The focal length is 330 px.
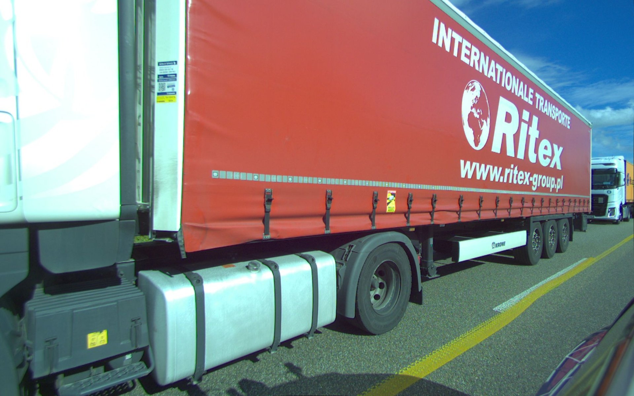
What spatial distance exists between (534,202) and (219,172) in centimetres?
655

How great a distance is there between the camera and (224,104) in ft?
7.57

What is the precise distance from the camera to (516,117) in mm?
5949

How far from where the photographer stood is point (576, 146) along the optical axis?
30.4 feet

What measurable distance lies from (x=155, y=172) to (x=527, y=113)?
702 centimetres

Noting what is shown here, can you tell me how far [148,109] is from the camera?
201cm

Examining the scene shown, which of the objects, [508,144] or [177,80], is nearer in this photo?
[177,80]

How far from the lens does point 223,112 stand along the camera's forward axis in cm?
229

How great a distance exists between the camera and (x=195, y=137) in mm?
2219

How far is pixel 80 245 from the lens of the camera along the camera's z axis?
11.2 feet

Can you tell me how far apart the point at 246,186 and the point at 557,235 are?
8.86 meters

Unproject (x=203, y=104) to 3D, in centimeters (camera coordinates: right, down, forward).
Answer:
(-74, -59, 223)

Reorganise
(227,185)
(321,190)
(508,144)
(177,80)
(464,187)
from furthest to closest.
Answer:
(508,144)
(464,187)
(321,190)
(227,185)
(177,80)

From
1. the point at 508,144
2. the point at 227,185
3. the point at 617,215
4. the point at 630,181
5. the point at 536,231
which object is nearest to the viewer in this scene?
the point at 227,185

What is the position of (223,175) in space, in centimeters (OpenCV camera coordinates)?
(-63, -13, 231)

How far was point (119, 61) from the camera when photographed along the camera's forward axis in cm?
192

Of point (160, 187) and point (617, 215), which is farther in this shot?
point (617, 215)

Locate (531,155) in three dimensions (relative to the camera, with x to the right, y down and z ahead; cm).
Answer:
(441, -74, 661)

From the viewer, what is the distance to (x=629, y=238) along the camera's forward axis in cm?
1191

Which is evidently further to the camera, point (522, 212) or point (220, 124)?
point (522, 212)

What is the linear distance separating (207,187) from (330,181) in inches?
43.1

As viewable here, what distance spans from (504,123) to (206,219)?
550cm

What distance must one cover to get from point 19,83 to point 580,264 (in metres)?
9.50
